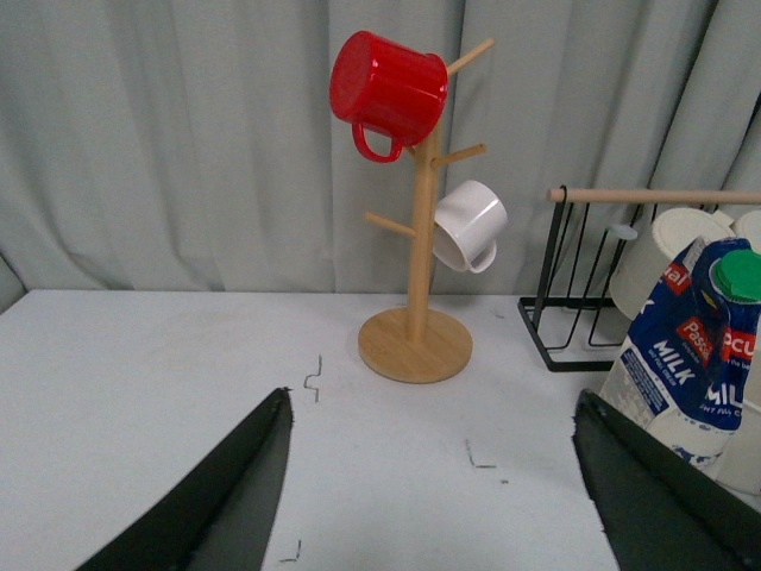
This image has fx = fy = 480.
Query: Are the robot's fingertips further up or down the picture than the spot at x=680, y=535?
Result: up
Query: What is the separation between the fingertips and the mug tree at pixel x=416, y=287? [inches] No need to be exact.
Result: 15
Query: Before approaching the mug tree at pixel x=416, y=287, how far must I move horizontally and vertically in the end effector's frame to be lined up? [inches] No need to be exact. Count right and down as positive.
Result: [1, 7]
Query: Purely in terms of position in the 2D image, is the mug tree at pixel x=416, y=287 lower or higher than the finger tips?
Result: higher
